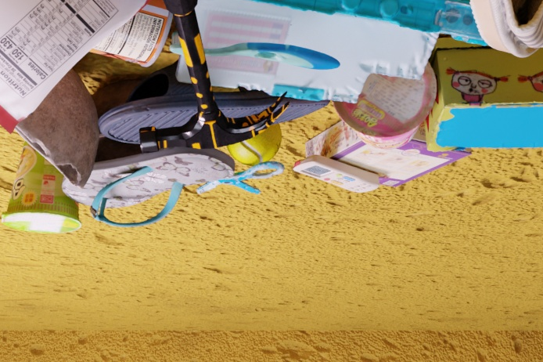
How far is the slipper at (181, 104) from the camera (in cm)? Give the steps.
Edge pixels: (101, 134), (328, 102)
Actual span across the line of sight ≈ 22.4 cm
Span in pixels = √((328 - 101)² + (134 - 102)²) = 229 px
Focal length ≈ 720 px
Depth = focal length · actual span / span in pixels = 720 · 22.4 / 229 = 70.4 cm
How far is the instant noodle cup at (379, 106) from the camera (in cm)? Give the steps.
Edge pixels: (333, 103), (433, 103)
Actual span across the line of sight ≈ 10.1 cm
Span in pixels = 433 - 333 = 100 px
Depth = focal length · actual span / span in pixels = 720 · 10.1 / 100 = 72.7 cm
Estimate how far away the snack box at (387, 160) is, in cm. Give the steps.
Edge pixels: (305, 145), (470, 153)
Actual span across the line of sight ≈ 20.3 cm
Span in pixels = √((470 - 305)² + (153 - 145)²) = 165 px
Depth = focal length · actual span / span in pixels = 720 · 20.3 / 165 = 88.6 cm
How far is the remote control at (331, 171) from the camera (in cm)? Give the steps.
Edge pixels: (297, 161), (376, 188)
Actual span across the line of sight ≈ 10.3 cm
Span in pixels = √((376 - 297)² + (188 - 161)²) = 83 px
Depth = focal length · actual span / span in pixels = 720 · 10.3 / 83 = 89.3 cm
